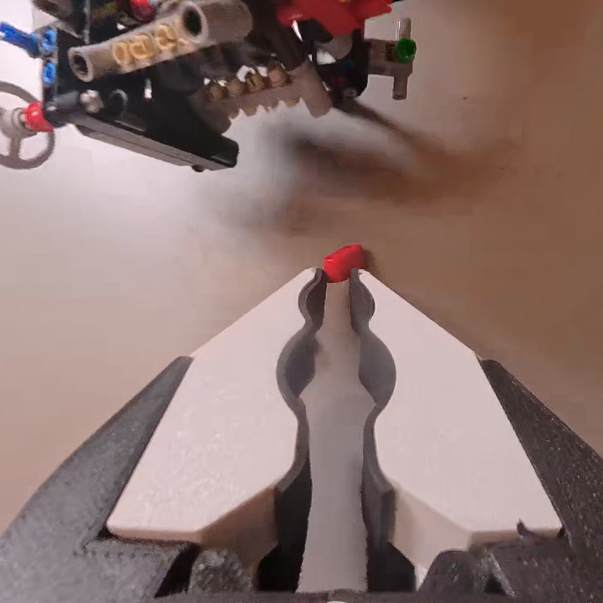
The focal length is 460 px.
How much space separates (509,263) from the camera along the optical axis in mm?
156

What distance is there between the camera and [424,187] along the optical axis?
16.8 cm

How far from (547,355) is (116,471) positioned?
13.5 cm

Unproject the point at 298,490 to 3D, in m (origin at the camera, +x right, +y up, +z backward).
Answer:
(0.000, -0.031, -0.074)

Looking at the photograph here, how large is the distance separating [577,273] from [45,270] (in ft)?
0.678

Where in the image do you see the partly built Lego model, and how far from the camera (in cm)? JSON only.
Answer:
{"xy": [170, 48], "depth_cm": 11.1}

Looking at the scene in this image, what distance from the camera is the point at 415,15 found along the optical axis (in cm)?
18.1

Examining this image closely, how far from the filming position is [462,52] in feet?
0.570

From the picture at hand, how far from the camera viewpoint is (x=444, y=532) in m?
0.063

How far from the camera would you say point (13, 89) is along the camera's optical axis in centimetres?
19.8

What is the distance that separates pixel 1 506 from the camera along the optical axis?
0.188 meters

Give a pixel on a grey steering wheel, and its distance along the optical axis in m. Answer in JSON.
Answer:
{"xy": [7, 125], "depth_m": 0.136}

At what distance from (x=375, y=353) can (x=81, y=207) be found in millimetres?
157

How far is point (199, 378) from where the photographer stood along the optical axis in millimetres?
92

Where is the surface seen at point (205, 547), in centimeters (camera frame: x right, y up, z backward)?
(-1.3, -3.4, -6.3)
